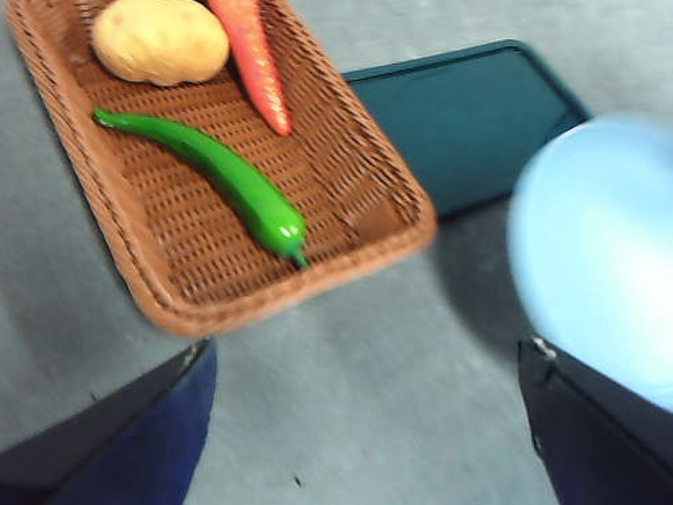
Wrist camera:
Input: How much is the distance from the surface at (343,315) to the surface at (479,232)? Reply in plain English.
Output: It comes to 13.9 cm.
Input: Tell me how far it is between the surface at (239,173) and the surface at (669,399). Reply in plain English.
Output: Roughly 31.3 cm.
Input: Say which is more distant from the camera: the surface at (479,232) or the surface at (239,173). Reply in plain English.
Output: The surface at (479,232) is farther.
